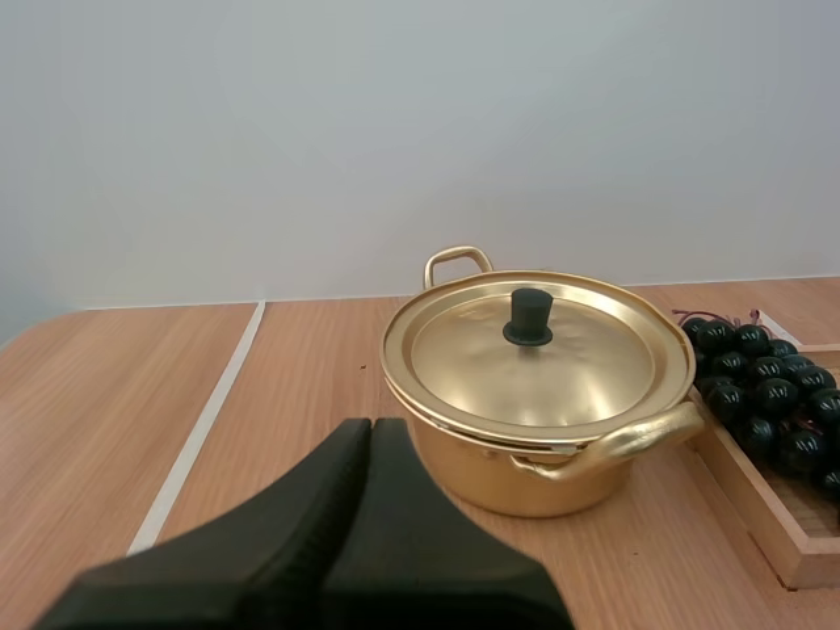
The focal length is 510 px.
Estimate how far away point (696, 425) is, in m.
0.20
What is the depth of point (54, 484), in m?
0.30
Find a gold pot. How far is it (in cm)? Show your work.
Location: (525, 481)
Edge pixels: (381, 352), (693, 435)
Apparent size = √((693 - 381)² + (435 - 352)²) = 323 px
True size ≈ 15.9 cm
Distance = focal length × true size / apparent size = 510 × 15.9 / 323 = 25.1 cm
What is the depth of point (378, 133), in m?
0.42
